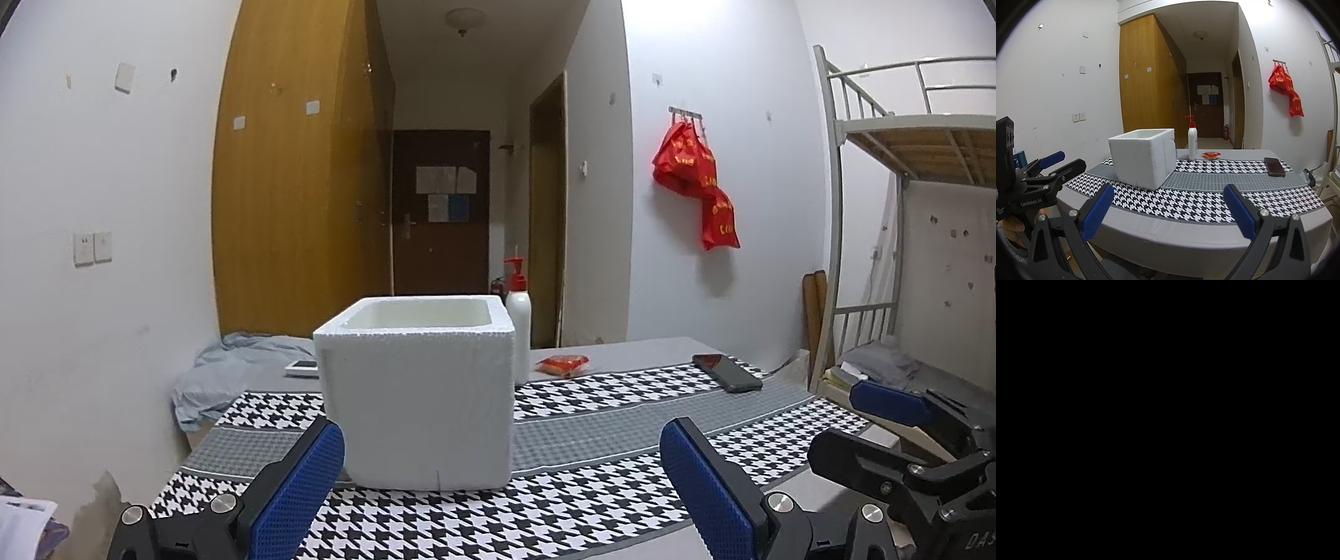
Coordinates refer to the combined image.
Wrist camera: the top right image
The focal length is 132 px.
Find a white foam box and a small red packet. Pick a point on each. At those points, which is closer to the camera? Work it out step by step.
White foam box: at (1144, 157), depth ≈ 36.3 cm
Small red packet: at (1211, 155), depth ≈ 57.7 cm
Compare the depths: 36.3 < 57.7
Closer: white foam box
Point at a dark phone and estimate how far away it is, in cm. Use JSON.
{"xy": [1274, 166], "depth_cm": 40.4}
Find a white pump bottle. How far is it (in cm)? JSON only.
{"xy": [1192, 143], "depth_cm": 57.2}
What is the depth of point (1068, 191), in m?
0.371
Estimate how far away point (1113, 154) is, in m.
0.414
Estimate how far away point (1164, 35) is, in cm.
164.5
